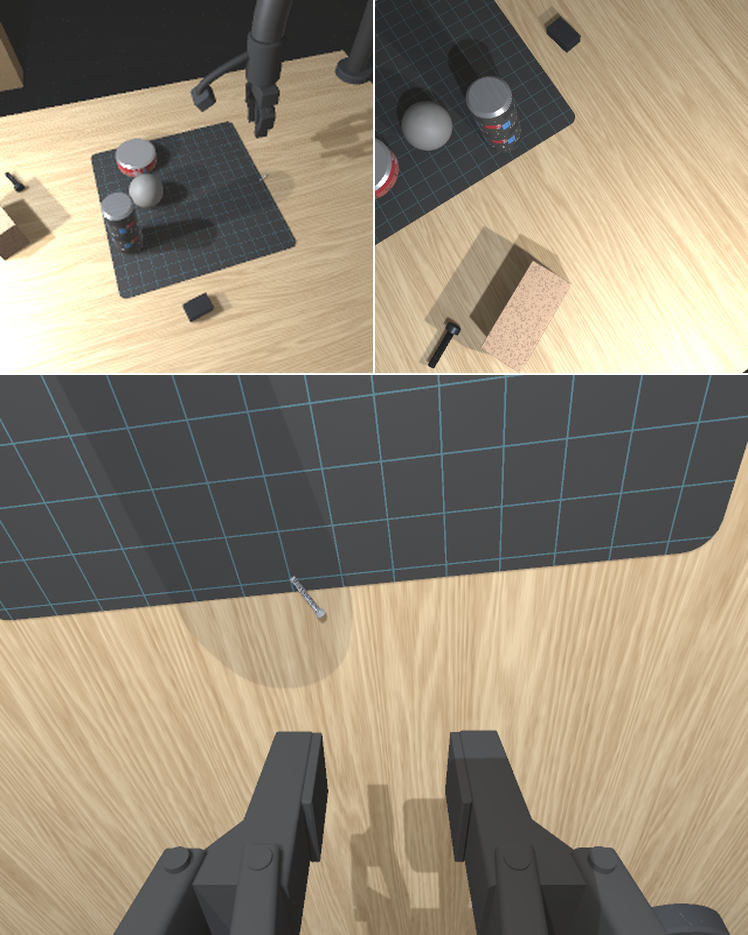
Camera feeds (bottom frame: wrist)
Input: How far is the bolt laterally from where the fingertips are? In millimeters, please. No need to be exact.
Output: 35mm left, more or less.
Input: Forward gap along the gripper's pointing direction between gripper tips and the bolt? In millimeters, please. No need to be exact.
Output: Approximately 115mm.
